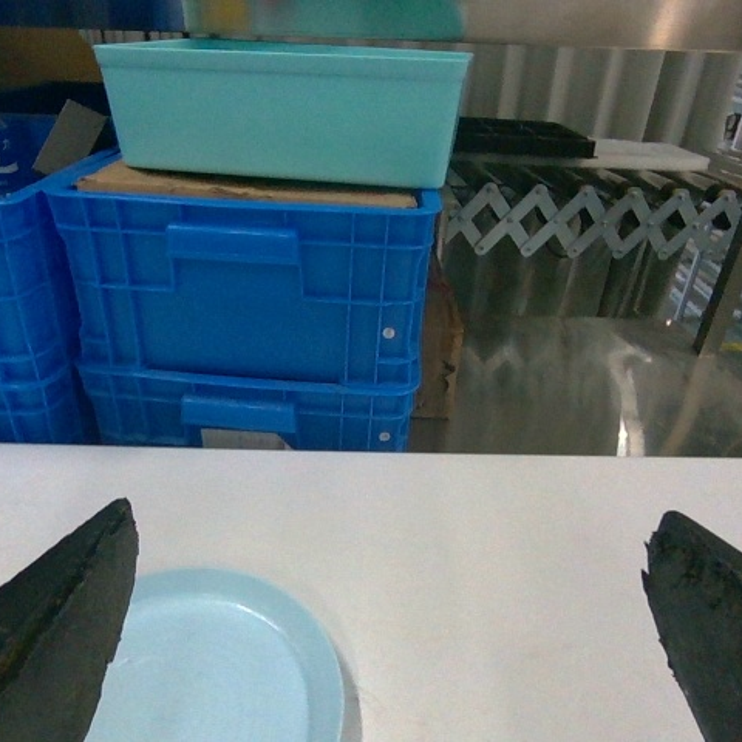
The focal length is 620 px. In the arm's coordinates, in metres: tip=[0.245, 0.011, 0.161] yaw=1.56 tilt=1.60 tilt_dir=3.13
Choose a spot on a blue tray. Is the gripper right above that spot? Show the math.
Blue tray: pixel (220, 667)
Spot straight below the gripper: below the image
Offset right in the image ≈ -0.072 m
Offset up in the image ≈ 0.154 m
Image right, in the arm's axes = (cos(yaw), sin(yaw)) = (cos(1.56), sin(1.56)) = (0.011, 1.000)
Image up, in the arm's axes = (-sin(yaw), cos(yaw)) = (-1.000, 0.011)
Move = offset right * image right + offset up * image up = -0.072 * (0.011, 1.000) + 0.154 * (-1.000, 0.011) = (-0.155, -0.070) m
New position = tip + move = (0.245, 0.011) + (-0.155, -0.070) = (0.090, -0.059) m
Distance to move = sqrt((-0.155)^2 + (-0.070)^2) = 0.170 m
Lined up (within 0.02 m)? 0.170 >= 0.02, so no
